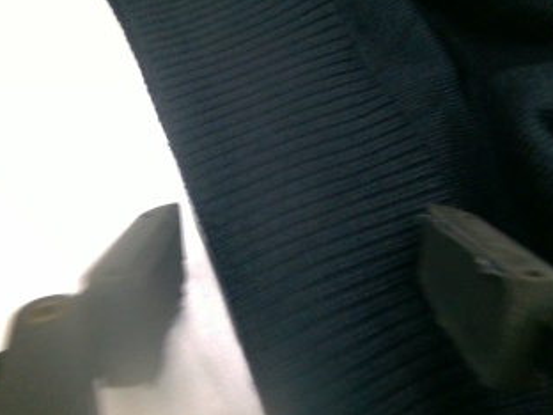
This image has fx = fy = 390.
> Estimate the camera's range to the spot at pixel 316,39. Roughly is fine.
Around 0.13 m.
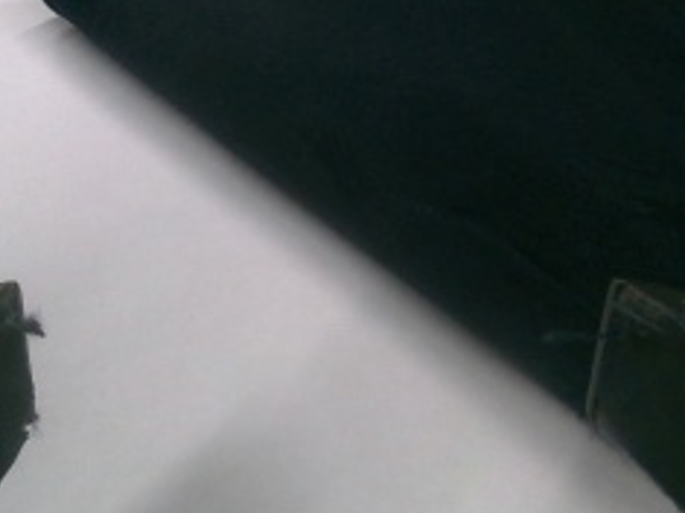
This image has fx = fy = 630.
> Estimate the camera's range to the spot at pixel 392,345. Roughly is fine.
Around 0.17 m.
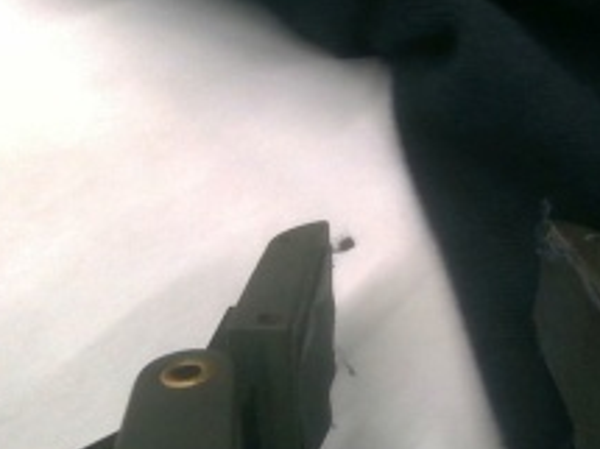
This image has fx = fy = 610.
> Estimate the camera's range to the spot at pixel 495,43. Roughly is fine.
Around 0.13 m.
